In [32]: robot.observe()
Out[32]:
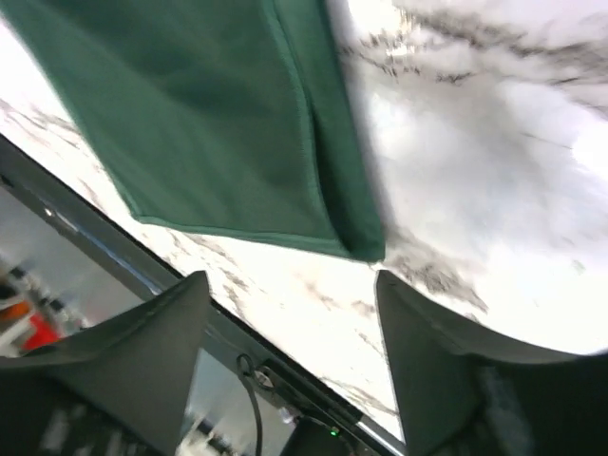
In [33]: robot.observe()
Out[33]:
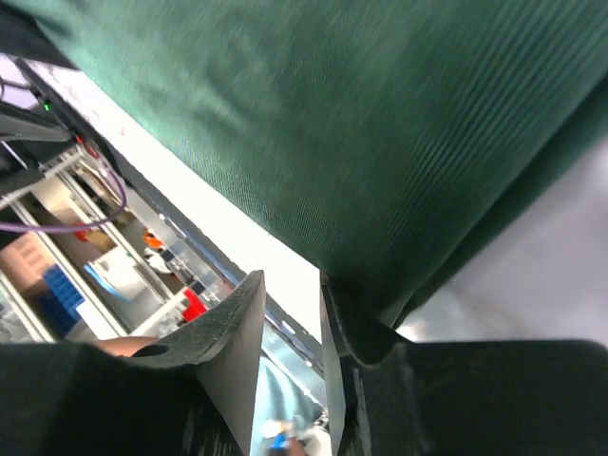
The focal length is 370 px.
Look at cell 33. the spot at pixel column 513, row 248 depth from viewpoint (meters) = 0.066
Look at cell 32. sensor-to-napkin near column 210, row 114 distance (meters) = 0.204
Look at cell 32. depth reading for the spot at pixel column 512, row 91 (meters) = 0.126
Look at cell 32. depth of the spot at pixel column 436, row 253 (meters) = 0.186
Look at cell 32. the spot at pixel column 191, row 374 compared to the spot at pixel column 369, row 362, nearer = spot at pixel column 191, row 374
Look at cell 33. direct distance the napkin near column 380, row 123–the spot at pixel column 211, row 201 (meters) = 0.171
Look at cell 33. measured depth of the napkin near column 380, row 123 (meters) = 0.069
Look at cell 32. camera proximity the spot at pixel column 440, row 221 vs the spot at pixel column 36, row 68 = spot at pixel column 440, row 221
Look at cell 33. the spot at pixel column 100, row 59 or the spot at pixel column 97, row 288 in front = spot at pixel column 100, row 59
